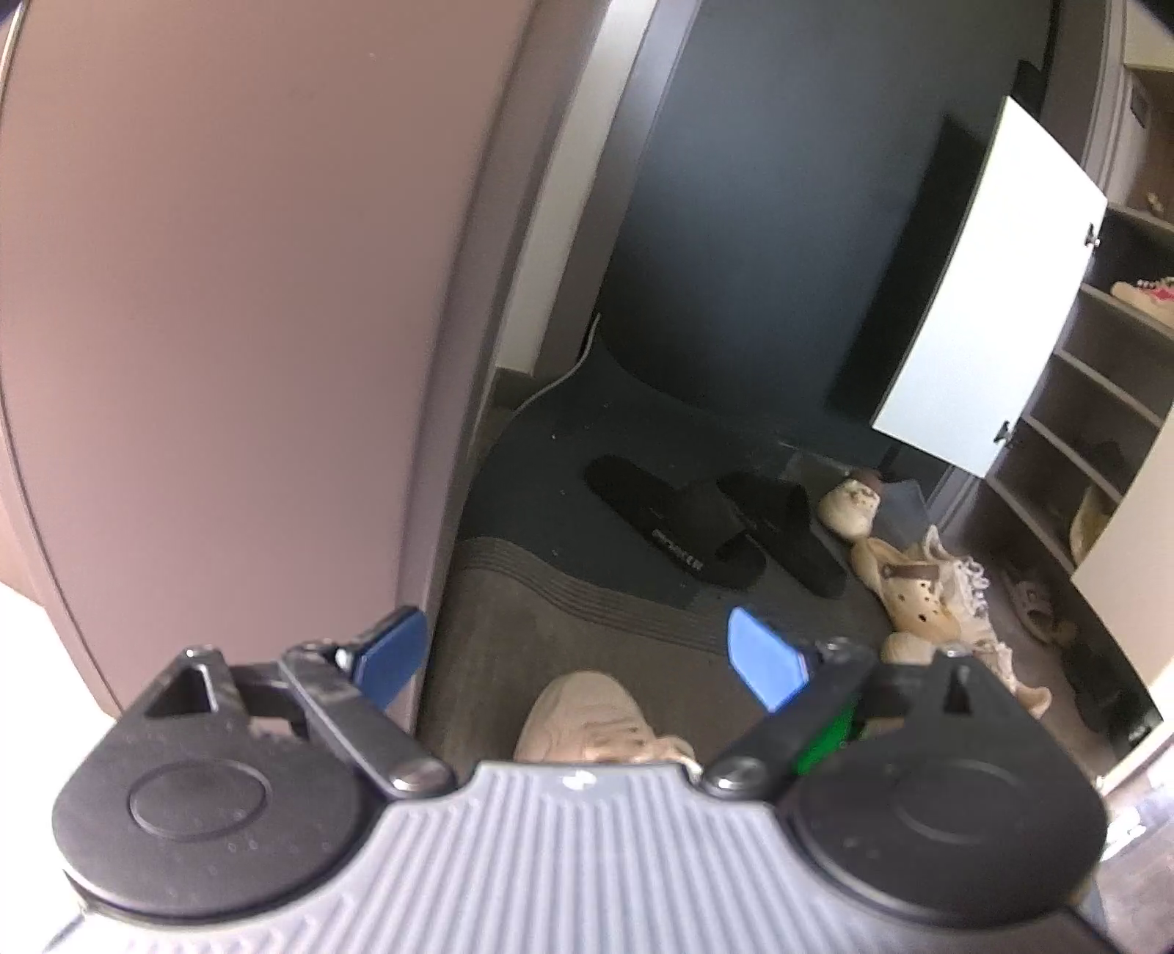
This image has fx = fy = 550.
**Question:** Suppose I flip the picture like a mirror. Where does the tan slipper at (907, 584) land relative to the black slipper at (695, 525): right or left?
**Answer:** left

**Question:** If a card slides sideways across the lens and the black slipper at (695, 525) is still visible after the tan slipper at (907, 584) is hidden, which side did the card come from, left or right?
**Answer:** right

